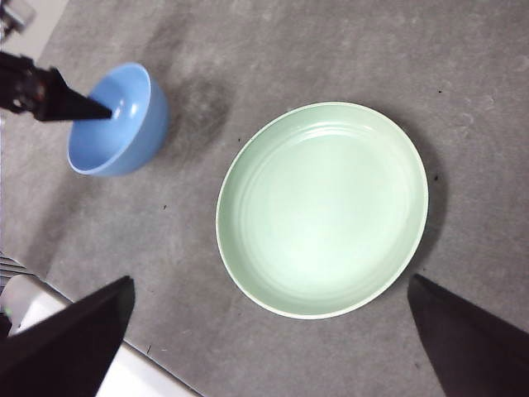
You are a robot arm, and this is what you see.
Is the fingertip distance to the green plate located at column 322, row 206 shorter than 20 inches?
yes
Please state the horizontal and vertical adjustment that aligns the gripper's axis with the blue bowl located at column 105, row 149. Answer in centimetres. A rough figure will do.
left 21 centimetres and down 4 centimetres
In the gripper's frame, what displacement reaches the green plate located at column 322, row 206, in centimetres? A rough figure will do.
right 5 centimetres, down 6 centimetres and forward 22 centimetres
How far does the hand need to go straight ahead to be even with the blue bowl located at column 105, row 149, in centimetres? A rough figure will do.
approximately 36 centimetres
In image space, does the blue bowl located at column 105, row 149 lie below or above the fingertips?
above
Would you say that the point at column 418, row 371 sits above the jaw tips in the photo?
no
